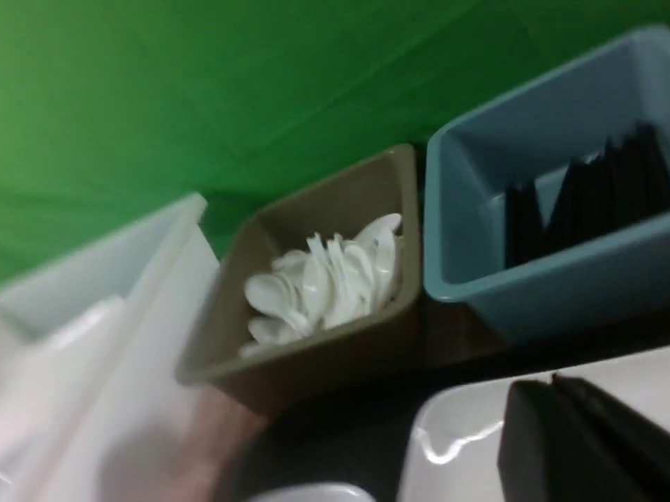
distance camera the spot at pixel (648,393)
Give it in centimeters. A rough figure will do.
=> 40 cm
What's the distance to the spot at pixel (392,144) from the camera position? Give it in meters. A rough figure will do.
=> 0.70 m
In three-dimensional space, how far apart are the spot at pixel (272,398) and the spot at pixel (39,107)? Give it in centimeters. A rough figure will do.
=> 45 cm
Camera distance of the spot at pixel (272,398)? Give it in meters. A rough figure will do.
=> 0.56 m
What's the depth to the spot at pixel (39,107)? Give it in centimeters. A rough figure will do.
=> 73 cm
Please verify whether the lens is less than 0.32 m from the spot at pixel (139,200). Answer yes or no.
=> no
